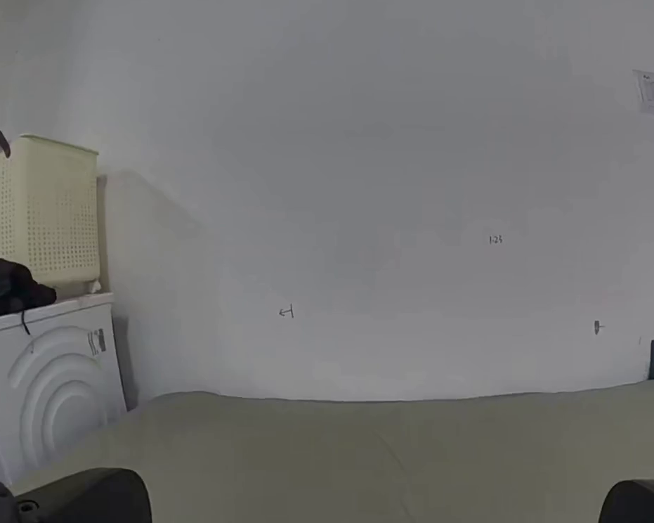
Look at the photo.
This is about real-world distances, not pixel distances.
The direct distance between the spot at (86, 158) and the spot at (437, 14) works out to 1266 millimetres.
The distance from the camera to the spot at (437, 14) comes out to 1115 millimetres.
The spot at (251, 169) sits 1249 millimetres from the camera.
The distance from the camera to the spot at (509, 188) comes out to 1087 millimetres.
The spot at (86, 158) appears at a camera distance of 1221 millimetres.
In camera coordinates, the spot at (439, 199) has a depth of 1130 millimetres.
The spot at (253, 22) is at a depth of 1247 millimetres.
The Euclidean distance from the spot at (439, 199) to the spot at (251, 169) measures 594 millimetres.
